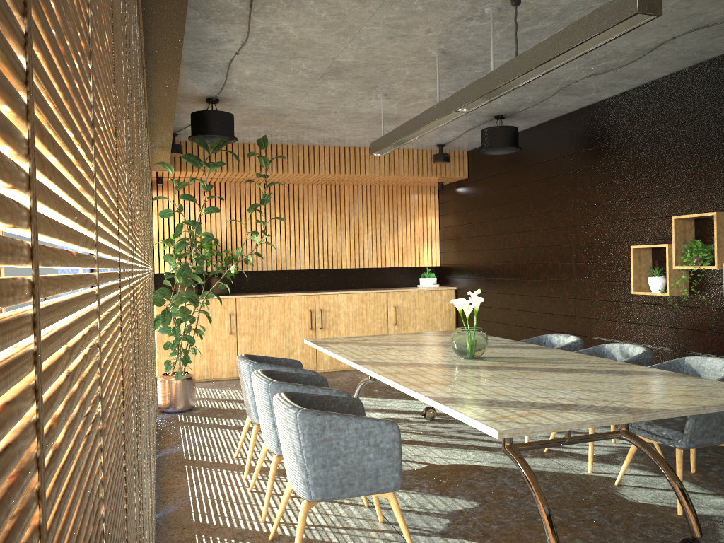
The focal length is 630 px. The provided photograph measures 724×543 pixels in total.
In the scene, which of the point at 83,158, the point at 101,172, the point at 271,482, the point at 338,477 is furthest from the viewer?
the point at 271,482

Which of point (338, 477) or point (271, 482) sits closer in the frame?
point (338, 477)

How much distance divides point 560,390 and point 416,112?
4.64 meters

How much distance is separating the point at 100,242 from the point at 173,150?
8035 mm

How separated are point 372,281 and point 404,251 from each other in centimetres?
77

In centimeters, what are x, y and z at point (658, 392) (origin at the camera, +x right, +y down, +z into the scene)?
(169, 69, 357)

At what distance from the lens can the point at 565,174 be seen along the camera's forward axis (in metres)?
7.75

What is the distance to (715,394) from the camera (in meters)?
3.46

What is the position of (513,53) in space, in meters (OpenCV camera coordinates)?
(1.31, -1.89, 5.43)

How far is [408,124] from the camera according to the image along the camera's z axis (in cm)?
581

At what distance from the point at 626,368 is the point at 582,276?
3294 millimetres

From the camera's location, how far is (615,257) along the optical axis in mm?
6952

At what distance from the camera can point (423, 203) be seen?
11.1 meters

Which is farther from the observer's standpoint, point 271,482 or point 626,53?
point 626,53

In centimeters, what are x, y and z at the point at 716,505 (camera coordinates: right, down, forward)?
(241, 159, 427)

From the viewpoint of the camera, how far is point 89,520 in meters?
0.50

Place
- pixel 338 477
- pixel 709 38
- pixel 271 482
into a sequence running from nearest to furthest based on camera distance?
1. pixel 338 477
2. pixel 271 482
3. pixel 709 38

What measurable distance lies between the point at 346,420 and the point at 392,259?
768 centimetres

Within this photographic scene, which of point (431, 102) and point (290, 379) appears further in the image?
point (431, 102)

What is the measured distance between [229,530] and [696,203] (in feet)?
16.3

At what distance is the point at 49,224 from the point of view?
0.35 m

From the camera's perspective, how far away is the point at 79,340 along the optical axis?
47 cm

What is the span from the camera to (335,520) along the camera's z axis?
13.7 feet
